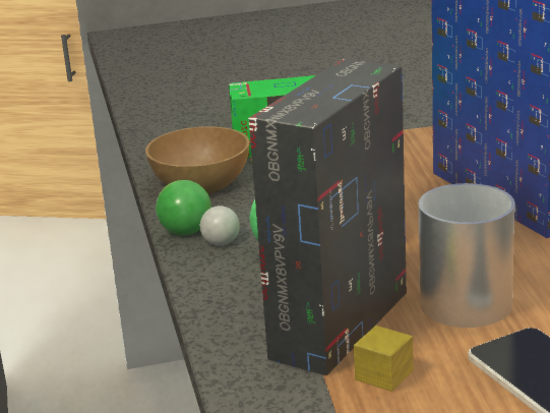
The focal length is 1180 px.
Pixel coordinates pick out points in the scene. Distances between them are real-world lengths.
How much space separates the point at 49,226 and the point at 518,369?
1.965 m

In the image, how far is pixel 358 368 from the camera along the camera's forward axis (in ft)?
3.113

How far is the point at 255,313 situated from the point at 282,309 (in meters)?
0.108

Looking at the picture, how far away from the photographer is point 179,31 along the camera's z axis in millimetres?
1888

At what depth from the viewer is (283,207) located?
36.11 inches

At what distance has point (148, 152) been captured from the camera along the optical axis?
4.301 feet

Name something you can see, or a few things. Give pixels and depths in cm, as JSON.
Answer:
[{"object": "phone", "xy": [547, 381], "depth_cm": 92.2}, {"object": "box", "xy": [330, 211], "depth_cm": 91.9}, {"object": "mug", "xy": [466, 254], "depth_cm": 98.9}, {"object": "bowl", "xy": [199, 153], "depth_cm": 136.3}]

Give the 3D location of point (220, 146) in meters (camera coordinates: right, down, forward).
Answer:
(-0.063, -0.068, 1.358)

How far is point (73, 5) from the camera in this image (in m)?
2.560

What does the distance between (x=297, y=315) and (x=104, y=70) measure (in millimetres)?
868

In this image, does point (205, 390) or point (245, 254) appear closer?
point (205, 390)

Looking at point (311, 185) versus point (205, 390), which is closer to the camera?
point (311, 185)

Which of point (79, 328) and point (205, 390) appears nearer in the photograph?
point (205, 390)

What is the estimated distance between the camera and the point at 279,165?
0.903m

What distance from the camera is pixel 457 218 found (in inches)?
41.76

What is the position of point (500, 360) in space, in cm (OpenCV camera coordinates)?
(18.2, 12.4, 95.4)

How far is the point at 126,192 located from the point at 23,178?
80.5 cm

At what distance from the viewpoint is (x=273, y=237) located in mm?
934
